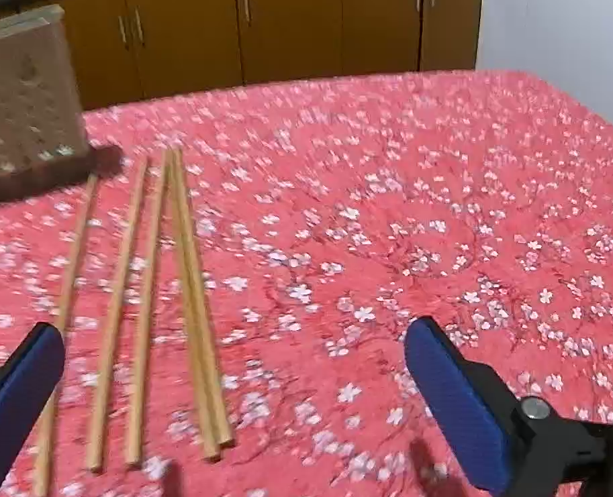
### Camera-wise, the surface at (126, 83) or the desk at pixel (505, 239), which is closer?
desk at pixel (505, 239)

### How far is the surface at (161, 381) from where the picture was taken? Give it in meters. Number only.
0.188

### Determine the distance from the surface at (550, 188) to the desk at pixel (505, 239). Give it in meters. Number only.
0.104

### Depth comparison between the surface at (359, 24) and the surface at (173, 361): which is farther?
surface at (359, 24)

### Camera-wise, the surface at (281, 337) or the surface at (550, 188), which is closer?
surface at (281, 337)

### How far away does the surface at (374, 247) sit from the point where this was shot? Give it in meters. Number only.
0.263

